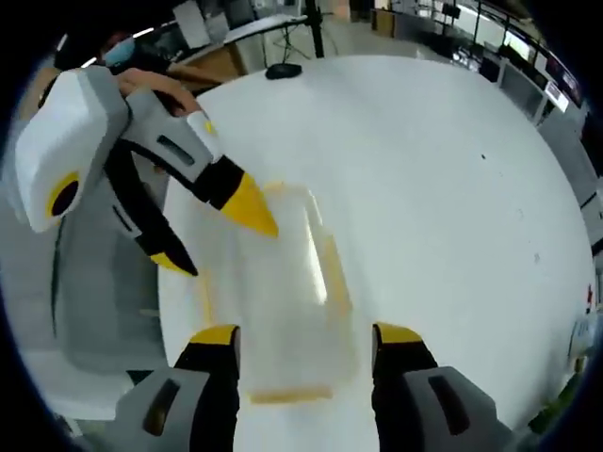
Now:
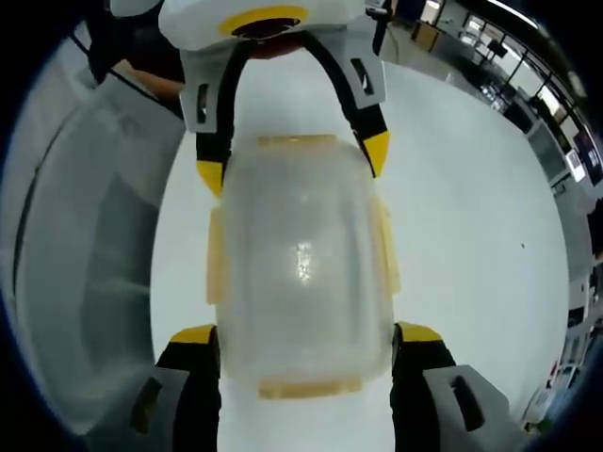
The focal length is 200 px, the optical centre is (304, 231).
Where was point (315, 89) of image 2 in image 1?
[260, 98]
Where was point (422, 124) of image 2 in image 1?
[347, 92]
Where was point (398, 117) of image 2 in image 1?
[324, 94]
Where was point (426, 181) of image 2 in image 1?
[347, 127]
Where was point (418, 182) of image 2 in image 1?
[339, 130]
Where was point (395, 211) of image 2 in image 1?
[318, 152]
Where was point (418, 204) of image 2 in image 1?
[340, 143]
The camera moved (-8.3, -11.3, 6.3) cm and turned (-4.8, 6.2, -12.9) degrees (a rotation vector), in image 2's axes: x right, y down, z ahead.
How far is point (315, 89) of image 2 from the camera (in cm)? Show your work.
In image 1: (260, 98)
Lens distortion: too large to triangulate
Depth by eye ≈ 27.3 cm
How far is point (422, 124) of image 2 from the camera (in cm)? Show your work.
In image 1: (347, 92)
Lens distortion: too large to triangulate
Depth by eye ≈ 26.4 cm
